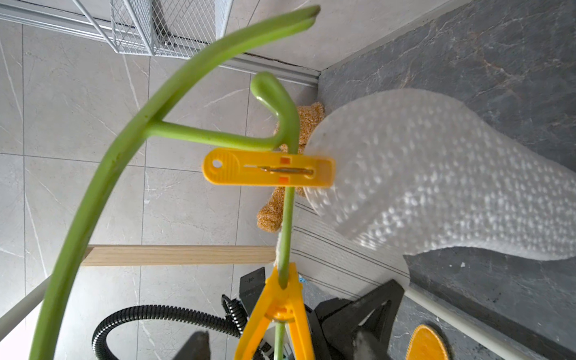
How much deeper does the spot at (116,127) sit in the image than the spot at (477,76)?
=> Estimated 34.3 cm.
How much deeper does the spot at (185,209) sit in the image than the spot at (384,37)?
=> Estimated 25.2 cm.
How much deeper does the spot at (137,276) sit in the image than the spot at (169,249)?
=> Estimated 33.6 cm.
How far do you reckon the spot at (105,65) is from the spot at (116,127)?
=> ~13.3 cm
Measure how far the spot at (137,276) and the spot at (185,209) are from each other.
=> Around 20.8 cm.
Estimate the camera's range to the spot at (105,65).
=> Depth: 64.5 cm.
